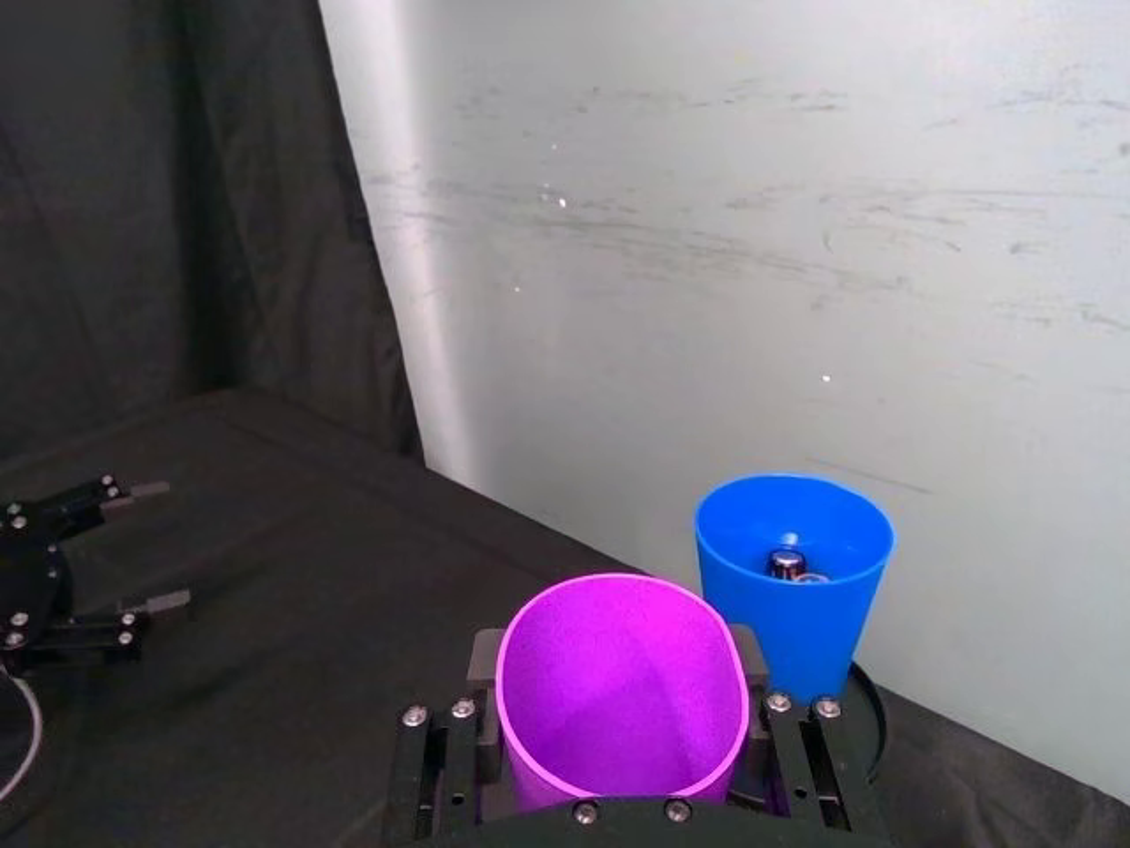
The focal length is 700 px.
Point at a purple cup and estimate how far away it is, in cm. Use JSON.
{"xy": [622, 679], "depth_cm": 16.8}
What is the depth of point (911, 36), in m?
0.509
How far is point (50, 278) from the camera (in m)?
0.693
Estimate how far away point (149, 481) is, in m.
0.633
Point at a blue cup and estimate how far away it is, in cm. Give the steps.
Position in the image: (806, 626)
Edges: (698, 549), (867, 609)
Apparent size = sqrt((867 - 698)^2 + (609 - 549)^2) = 179 px
Actual size: about 5.4 cm
Distance = focal length * actual size / apparent size = 700 * 5.4 / 179 = 21.1 cm
